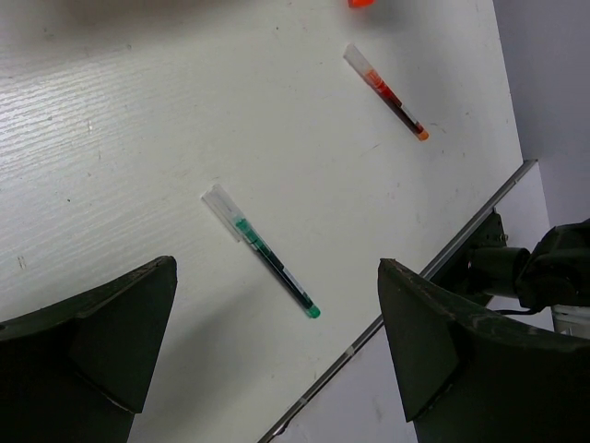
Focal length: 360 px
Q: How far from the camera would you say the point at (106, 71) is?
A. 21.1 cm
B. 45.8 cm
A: A.
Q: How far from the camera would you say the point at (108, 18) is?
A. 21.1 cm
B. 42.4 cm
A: A.
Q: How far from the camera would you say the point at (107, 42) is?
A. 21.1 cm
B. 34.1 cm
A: A.
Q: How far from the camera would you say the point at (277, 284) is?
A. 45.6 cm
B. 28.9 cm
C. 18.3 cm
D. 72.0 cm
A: B.
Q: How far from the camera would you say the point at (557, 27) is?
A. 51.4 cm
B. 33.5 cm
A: A.
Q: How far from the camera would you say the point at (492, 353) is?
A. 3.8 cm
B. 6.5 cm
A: B.
